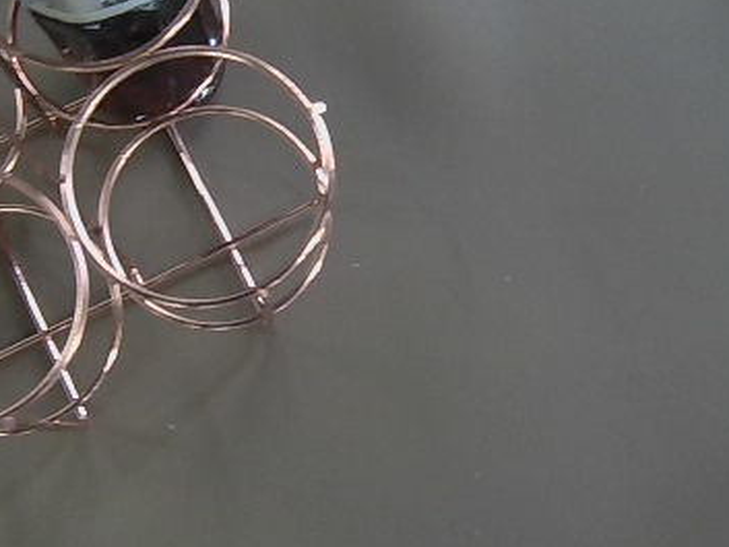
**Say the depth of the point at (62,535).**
39.0 centimetres

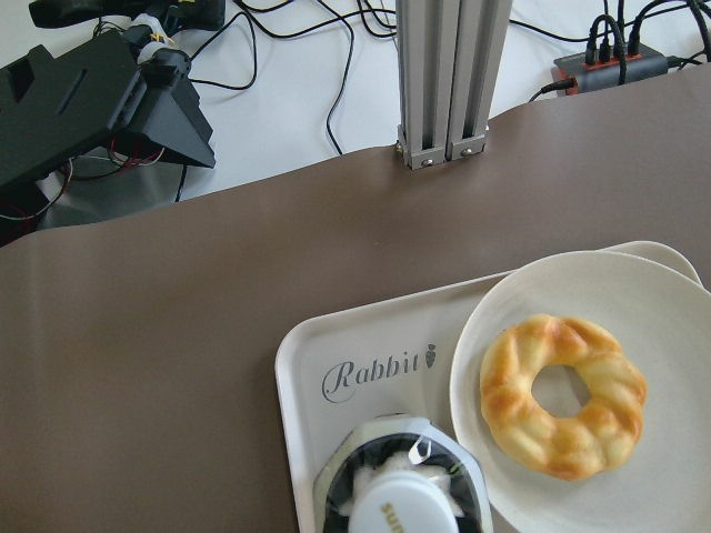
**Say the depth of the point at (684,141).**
40.7 centimetres

